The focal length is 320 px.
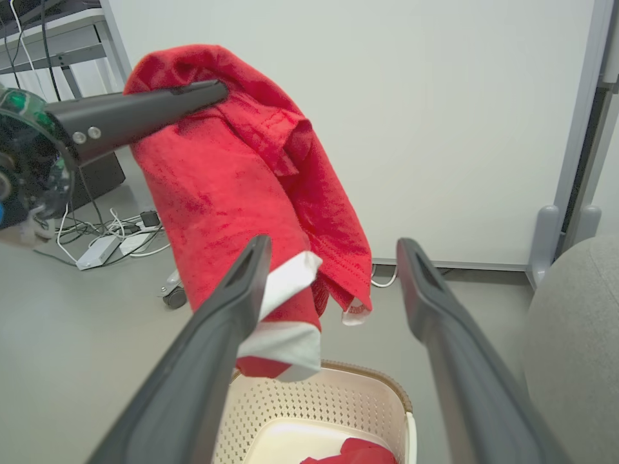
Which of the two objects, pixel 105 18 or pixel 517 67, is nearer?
pixel 517 67

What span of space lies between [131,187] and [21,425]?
5.207 feet

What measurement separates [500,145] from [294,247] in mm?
631

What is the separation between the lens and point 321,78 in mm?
651

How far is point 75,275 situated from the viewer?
1.18 metres

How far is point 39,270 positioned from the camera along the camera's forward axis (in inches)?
49.54

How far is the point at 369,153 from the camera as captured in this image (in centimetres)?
70.1

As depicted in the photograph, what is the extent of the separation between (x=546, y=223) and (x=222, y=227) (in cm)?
75.9

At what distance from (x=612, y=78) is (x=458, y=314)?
709 mm

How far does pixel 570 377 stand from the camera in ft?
1.01

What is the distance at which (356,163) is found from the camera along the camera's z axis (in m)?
0.72

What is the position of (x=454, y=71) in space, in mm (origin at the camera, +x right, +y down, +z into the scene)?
(272, -304, 566)

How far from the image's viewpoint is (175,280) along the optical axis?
3.014 feet

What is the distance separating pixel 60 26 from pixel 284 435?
1.10 m

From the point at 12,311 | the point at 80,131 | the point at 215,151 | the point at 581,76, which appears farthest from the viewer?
the point at 12,311

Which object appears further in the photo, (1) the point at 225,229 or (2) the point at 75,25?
(2) the point at 75,25

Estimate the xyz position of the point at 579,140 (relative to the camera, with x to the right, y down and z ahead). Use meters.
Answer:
(0.522, -0.178, 0.554)

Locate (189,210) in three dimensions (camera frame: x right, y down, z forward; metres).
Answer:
(-0.053, -0.010, 0.145)

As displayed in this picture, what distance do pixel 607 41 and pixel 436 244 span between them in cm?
50.2

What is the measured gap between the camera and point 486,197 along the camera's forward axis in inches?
26.25

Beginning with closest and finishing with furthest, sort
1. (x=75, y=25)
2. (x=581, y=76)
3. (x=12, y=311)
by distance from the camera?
(x=581, y=76)
(x=75, y=25)
(x=12, y=311)

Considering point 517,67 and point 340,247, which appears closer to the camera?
point 340,247

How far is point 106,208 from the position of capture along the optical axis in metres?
1.76
